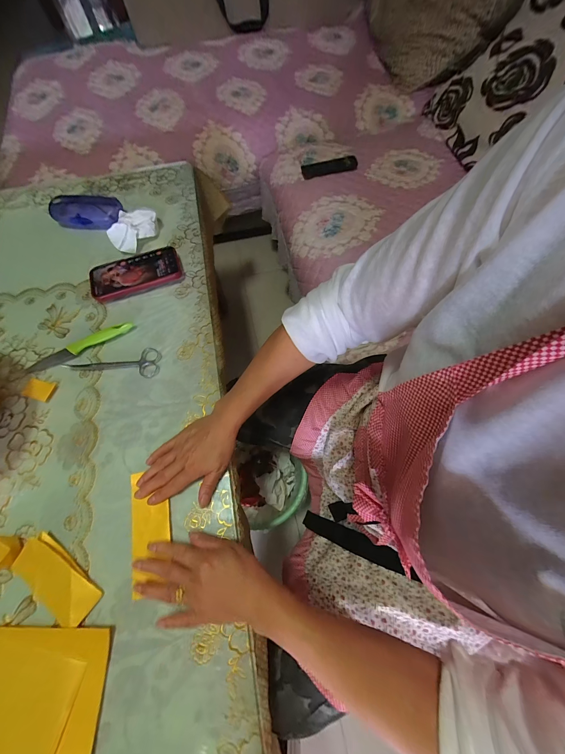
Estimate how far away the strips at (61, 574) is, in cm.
34.4
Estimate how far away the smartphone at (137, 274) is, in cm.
53.2
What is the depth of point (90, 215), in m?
0.581
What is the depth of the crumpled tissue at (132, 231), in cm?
56.9
